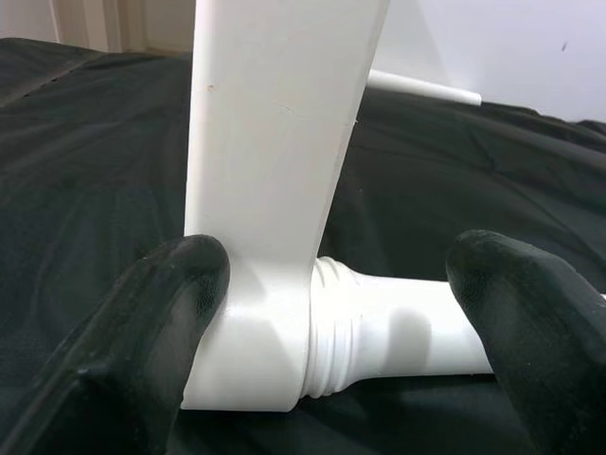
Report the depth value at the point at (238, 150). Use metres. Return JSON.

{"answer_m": 0.091}

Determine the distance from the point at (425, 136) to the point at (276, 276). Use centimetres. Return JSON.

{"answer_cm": 35.0}

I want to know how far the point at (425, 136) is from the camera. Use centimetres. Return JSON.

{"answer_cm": 41.2}

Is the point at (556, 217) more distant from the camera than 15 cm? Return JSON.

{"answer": true}

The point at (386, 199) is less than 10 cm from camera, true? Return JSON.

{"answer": false}

